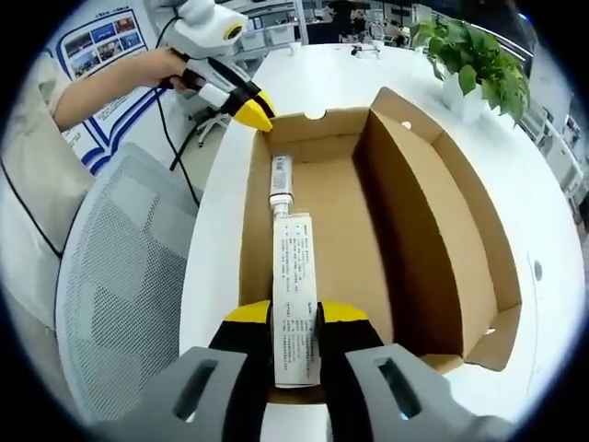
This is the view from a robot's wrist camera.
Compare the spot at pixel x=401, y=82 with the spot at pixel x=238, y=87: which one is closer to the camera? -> the spot at pixel x=238, y=87
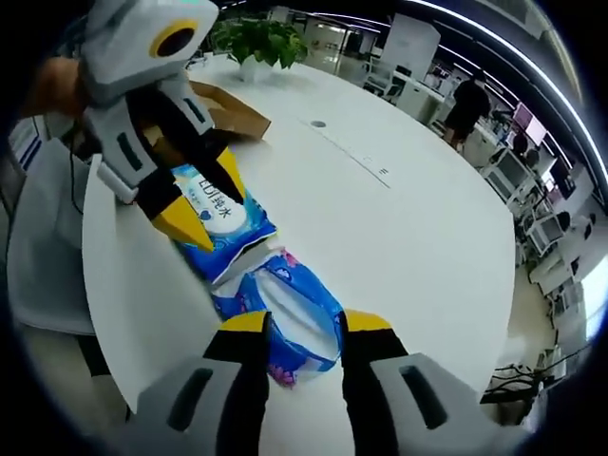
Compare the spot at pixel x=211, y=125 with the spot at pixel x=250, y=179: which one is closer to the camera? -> the spot at pixel x=211, y=125
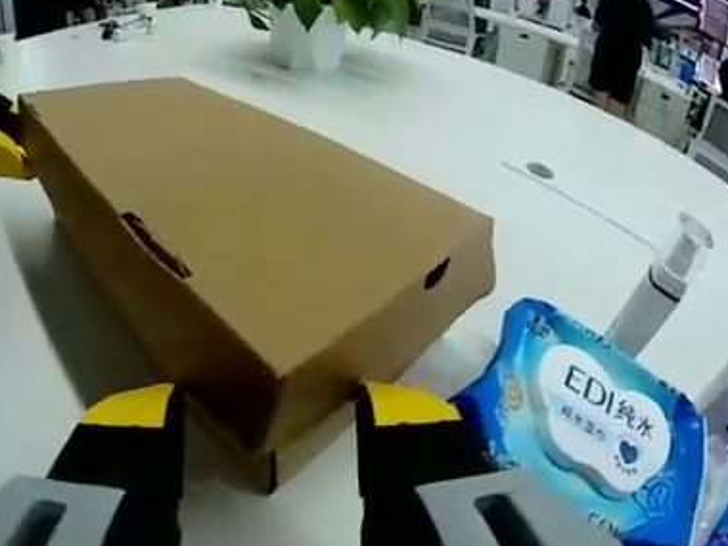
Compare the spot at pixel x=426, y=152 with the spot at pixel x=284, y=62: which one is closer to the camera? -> the spot at pixel x=426, y=152
